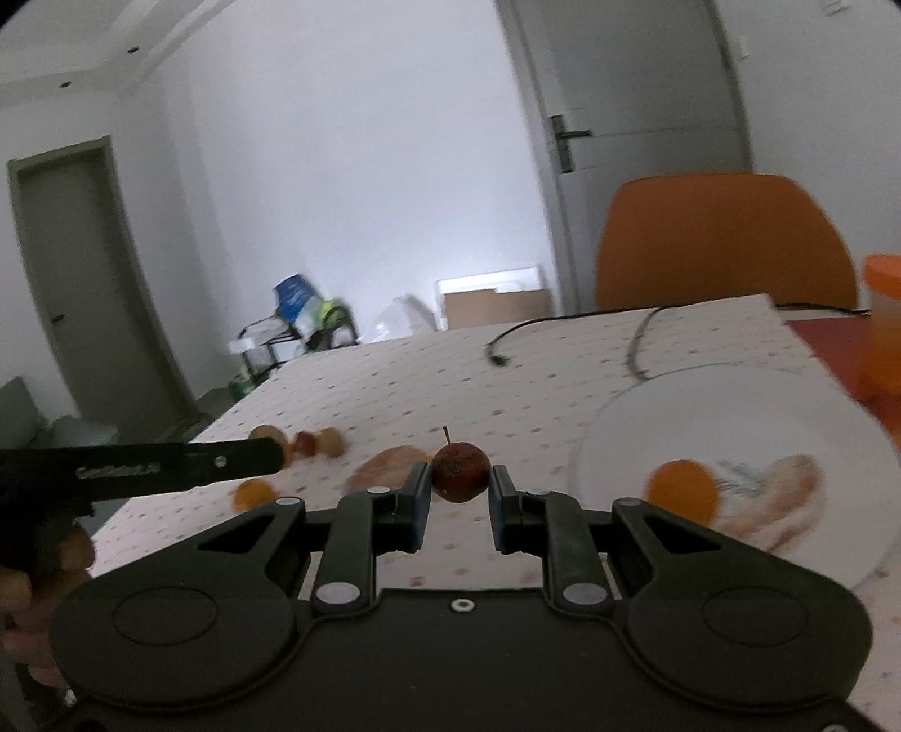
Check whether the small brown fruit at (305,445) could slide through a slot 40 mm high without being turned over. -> yes
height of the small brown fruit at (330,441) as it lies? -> around 19 mm
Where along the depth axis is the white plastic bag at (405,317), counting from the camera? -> around 1747 mm
